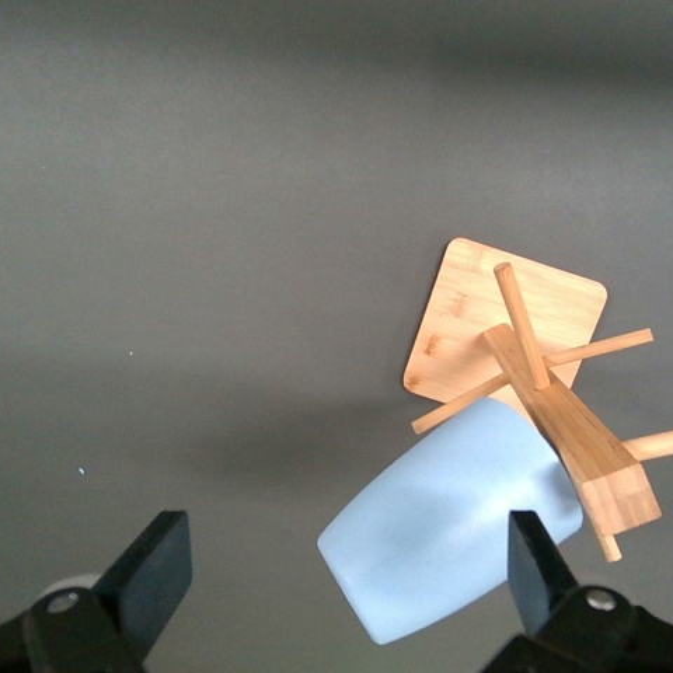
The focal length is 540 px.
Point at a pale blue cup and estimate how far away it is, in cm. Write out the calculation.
Position in the image: (415, 547)
Endpoints: (345, 592), (551, 449)
Span in the image = sqrt((551 - 345)**2 + (592 - 449)**2) = 251 px
Physical span ~ 10.8 cm
Distance = focal length * physical span / span in the image = 540 * 10.8 / 251 = 23.2 cm
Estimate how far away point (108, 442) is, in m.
0.59
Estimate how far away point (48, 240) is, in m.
0.56
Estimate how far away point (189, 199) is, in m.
0.54
